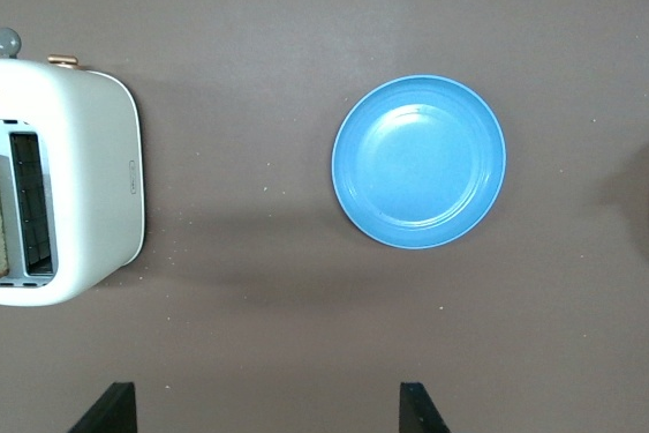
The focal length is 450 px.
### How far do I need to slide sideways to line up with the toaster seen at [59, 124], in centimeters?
Looks like 19.3 cm left.

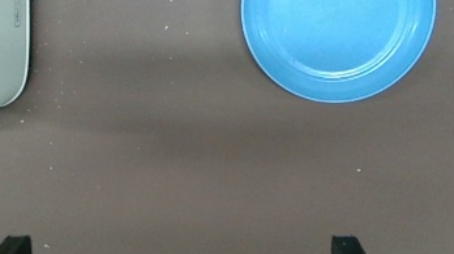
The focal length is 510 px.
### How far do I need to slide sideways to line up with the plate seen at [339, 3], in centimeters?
Looks like 14.0 cm right.

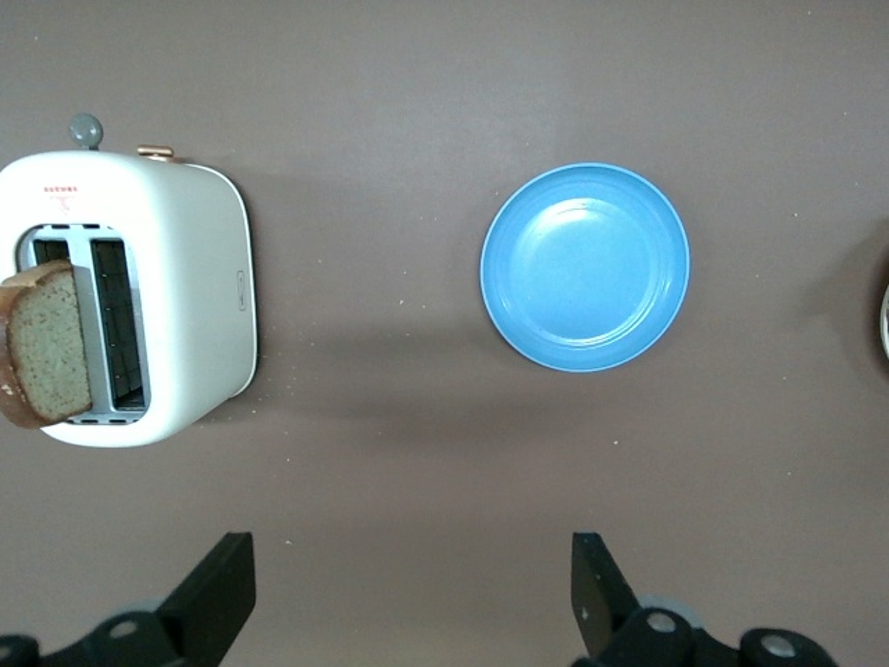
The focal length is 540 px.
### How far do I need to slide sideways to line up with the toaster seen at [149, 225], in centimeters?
Looks like 20.3 cm left.

